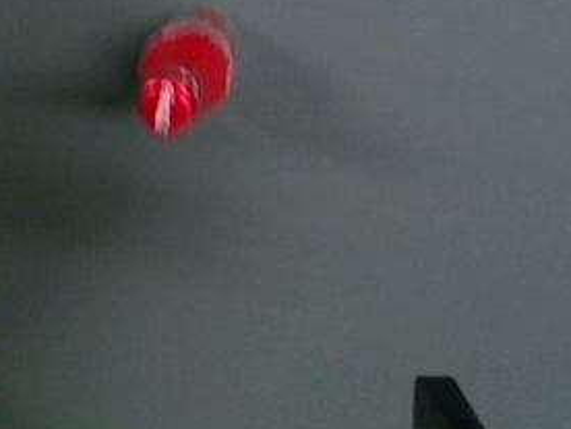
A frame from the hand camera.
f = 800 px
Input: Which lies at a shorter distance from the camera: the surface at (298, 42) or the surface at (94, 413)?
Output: For the surface at (298, 42) versus the surface at (94, 413), closer to the camera is the surface at (298, 42).
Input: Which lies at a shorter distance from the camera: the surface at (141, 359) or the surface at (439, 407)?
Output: For the surface at (141, 359) versus the surface at (439, 407), closer to the camera is the surface at (439, 407).
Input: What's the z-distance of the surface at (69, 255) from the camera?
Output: The photo places the surface at (69, 255) at a depth of 60.6 cm.
